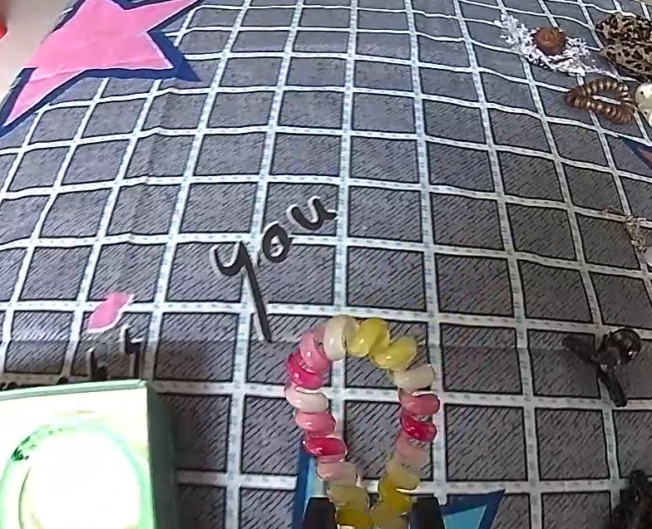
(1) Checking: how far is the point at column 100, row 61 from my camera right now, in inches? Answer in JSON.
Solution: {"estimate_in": 13.5}
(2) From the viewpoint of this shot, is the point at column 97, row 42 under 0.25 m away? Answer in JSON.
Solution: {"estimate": false}
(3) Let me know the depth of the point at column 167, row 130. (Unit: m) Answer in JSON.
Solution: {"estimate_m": 0.296}
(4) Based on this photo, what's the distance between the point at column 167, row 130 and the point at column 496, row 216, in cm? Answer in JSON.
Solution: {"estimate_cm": 19.7}
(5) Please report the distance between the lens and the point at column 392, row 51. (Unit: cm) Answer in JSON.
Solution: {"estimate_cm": 33.8}
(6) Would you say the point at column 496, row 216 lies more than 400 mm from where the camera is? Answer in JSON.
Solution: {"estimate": false}
